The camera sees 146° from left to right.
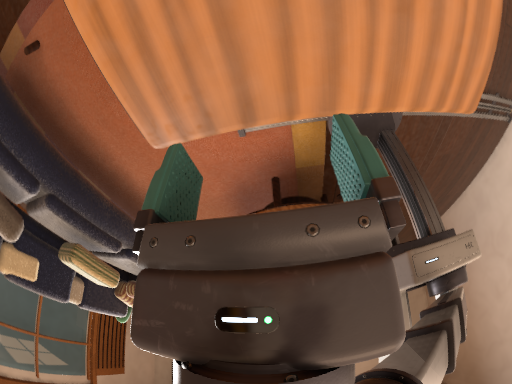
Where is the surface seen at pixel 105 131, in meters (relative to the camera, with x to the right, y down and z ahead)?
(-1.080, -0.434, 1.118)

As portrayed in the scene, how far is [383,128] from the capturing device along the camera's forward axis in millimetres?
889

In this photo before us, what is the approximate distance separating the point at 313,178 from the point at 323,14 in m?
1.533

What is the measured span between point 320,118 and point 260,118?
39.72 inches

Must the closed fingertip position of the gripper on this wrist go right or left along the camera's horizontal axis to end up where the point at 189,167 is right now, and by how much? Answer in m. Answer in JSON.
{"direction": "left", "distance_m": 0.047}

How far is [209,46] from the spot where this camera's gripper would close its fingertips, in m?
0.140

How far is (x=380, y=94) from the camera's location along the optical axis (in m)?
0.206

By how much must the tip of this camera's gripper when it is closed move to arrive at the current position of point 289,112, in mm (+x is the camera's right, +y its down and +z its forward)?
(41, -73, 112)

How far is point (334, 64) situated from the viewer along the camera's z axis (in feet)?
0.600

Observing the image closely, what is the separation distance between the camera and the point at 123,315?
1.692 metres

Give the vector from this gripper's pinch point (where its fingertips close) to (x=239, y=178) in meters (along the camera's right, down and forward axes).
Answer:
(-0.133, -0.079, 1.463)

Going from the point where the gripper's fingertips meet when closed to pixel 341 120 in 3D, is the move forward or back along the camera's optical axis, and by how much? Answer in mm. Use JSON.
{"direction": "back", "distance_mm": 28}

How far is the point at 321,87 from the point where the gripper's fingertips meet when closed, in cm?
14.7

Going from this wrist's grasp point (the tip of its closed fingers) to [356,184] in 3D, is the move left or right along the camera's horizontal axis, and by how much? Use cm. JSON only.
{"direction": "right", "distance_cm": 4.4}

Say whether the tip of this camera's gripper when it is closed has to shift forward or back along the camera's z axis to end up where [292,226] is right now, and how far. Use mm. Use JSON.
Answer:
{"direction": "back", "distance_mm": 64}

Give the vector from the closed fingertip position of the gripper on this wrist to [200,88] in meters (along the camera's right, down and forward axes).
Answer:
(-0.068, -0.094, 0.082)

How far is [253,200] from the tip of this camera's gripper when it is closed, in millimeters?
1728

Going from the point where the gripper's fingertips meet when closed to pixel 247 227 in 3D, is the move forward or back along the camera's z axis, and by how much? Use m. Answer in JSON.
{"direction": "back", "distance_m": 0.060}

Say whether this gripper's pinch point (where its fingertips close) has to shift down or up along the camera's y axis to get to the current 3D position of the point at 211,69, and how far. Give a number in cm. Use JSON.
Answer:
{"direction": "up", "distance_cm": 10.8}

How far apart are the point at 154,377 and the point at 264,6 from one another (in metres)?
5.659
